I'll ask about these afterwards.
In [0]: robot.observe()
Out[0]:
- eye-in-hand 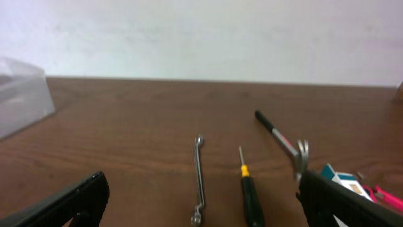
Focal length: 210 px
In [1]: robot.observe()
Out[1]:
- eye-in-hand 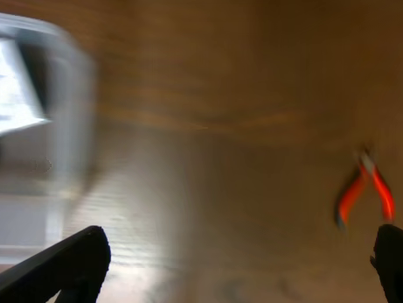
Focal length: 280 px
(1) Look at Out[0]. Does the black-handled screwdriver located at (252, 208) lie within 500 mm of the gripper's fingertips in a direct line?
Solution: yes
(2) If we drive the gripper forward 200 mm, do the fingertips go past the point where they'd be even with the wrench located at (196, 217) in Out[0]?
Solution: yes
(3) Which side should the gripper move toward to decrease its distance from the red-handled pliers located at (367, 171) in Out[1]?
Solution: right
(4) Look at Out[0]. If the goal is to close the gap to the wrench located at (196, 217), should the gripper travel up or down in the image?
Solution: down
